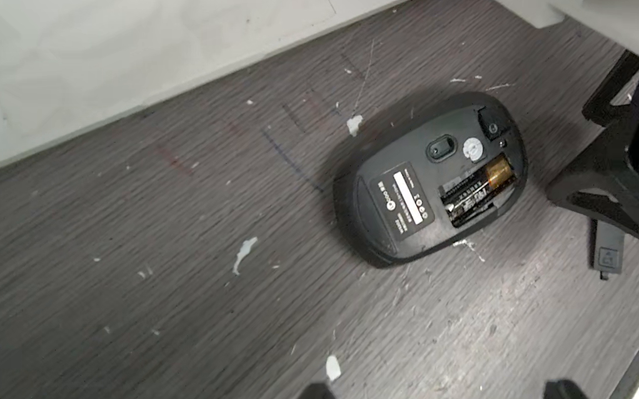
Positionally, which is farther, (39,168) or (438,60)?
(438,60)

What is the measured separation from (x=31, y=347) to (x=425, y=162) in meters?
0.16

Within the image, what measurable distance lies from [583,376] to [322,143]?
17.6 centimetres

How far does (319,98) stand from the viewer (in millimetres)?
213

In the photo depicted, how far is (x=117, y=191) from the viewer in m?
0.20

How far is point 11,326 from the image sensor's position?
0.621ft

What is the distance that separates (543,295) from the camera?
204 mm

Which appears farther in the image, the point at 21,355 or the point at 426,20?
the point at 426,20

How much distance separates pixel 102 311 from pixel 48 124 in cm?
7.1

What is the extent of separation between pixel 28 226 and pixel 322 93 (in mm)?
124

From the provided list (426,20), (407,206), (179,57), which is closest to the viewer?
(407,206)

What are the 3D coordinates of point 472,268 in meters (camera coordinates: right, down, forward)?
(0.078, 0.033, 0.204)

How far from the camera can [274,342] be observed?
193mm

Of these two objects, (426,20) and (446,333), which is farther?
(426,20)

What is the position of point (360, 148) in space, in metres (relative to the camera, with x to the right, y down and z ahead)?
(0.021, -0.024, 0.207)

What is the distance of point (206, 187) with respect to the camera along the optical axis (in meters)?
0.20

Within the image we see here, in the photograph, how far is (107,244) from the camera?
0.642 feet

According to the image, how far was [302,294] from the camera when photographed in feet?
0.65

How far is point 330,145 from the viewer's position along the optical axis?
0.687 feet

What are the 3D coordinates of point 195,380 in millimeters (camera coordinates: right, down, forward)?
(-45, 66, 189)

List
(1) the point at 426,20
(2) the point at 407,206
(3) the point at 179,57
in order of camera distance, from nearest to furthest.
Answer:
(2) the point at 407,206, (3) the point at 179,57, (1) the point at 426,20

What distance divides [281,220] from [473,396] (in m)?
0.12
